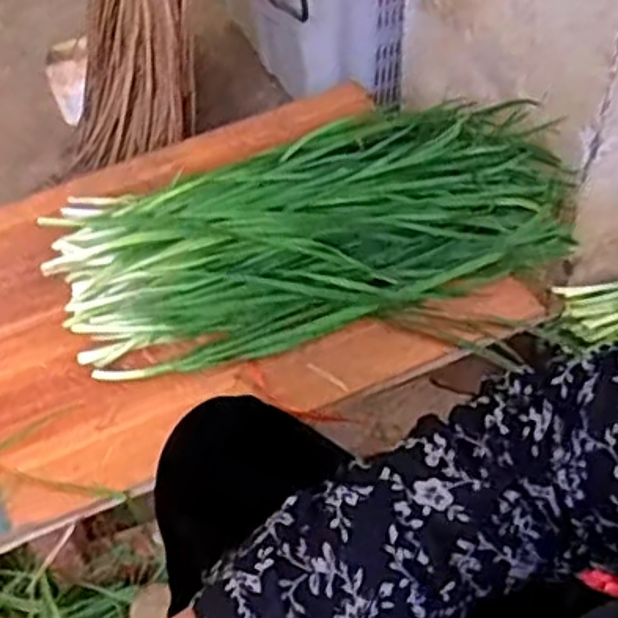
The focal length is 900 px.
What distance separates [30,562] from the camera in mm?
897

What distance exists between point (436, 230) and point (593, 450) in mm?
483

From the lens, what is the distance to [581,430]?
13.48 inches

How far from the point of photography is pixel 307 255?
787 millimetres

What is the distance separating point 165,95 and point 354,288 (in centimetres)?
44.6

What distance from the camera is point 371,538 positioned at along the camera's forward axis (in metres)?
0.340

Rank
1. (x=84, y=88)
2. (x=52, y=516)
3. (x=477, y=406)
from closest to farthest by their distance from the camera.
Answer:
(x=477, y=406), (x=52, y=516), (x=84, y=88)

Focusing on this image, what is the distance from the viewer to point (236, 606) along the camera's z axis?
1.035 ft

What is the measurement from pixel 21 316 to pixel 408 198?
38.0cm

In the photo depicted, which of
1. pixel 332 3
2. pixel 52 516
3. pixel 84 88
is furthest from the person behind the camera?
pixel 84 88

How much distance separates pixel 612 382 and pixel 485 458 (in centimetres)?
5.6

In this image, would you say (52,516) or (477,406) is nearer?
(477,406)

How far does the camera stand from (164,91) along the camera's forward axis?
1.096 meters

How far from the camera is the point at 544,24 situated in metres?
0.864

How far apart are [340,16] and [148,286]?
1.793 ft

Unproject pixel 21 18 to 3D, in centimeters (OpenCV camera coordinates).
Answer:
(-50.3, -50.7, 154.9)

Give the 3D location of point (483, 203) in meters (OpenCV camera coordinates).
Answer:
(0.159, -0.096, 0.835)

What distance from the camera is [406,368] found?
30.60 inches

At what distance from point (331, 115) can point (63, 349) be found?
0.381 m

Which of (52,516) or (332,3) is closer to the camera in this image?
(52,516)

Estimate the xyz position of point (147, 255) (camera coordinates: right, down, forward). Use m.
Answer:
(-0.142, -0.046, 0.774)

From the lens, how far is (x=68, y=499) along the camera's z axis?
2.338ft
